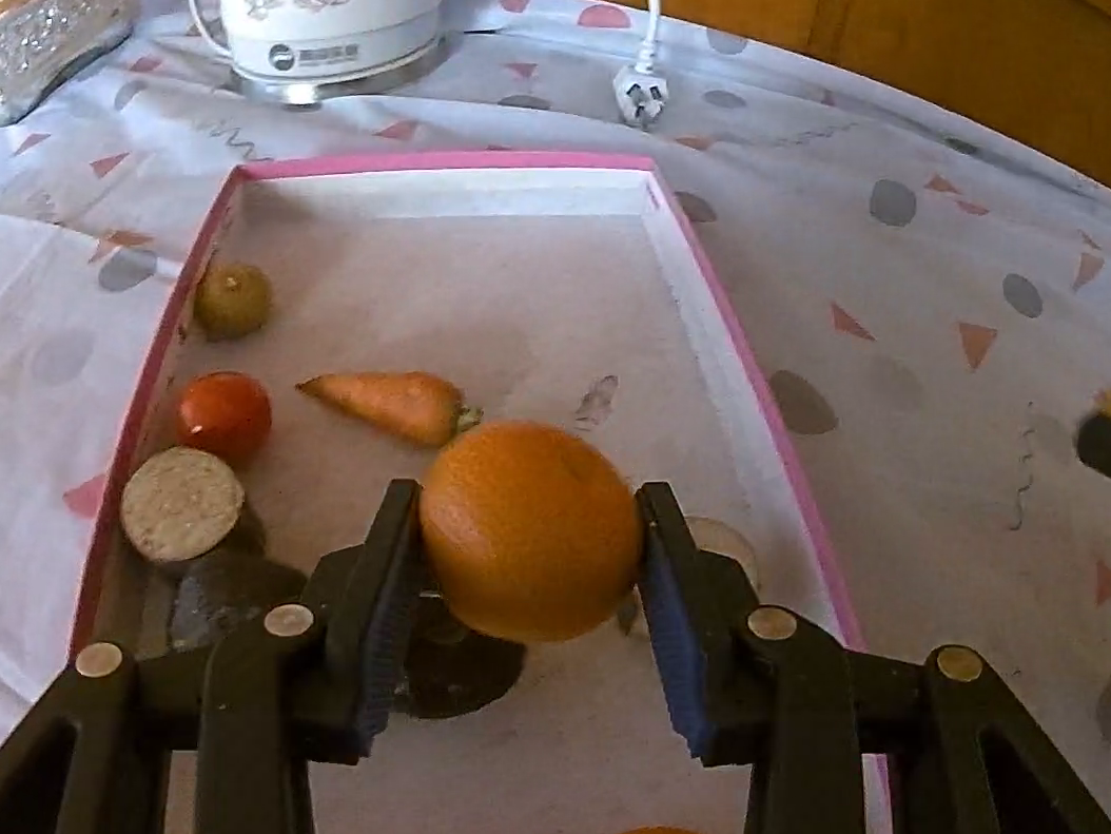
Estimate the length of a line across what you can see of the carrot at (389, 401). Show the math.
Actual size ~ 1.9 cm
Opposite edges: (377, 431), (402, 372)
Size in pixels = sqrt((402 - 377)**2 + (431 - 372)**2) = 64 px
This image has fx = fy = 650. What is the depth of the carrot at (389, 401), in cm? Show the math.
Depth = focal length * actual size / size in pixels = 650 * 1.9 / 64 = 19.3 cm
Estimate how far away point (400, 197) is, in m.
0.270
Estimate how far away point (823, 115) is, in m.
0.400
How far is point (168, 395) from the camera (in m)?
0.181
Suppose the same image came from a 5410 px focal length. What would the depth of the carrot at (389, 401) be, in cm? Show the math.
Depth = focal length * actual size / size in pixels = 5410 * 1.9 / 64 = 160.6 cm
